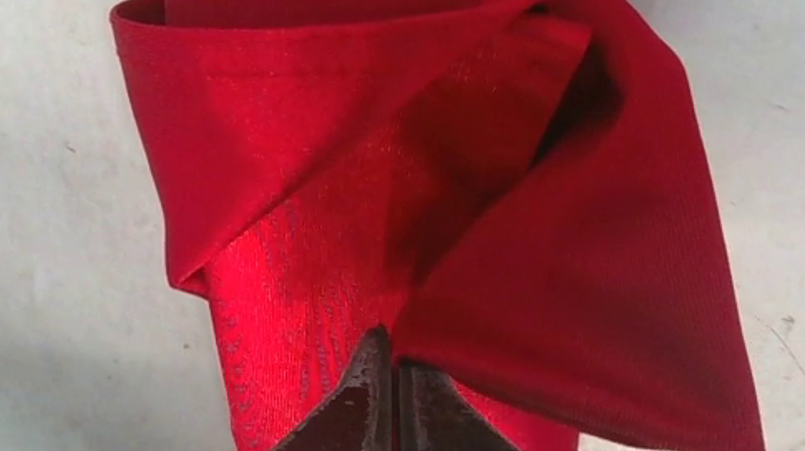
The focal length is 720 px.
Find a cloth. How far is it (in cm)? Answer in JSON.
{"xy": [410, 95], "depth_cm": 12.2}
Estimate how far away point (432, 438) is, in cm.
9.1
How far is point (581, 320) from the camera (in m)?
0.134
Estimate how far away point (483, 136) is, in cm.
13.4
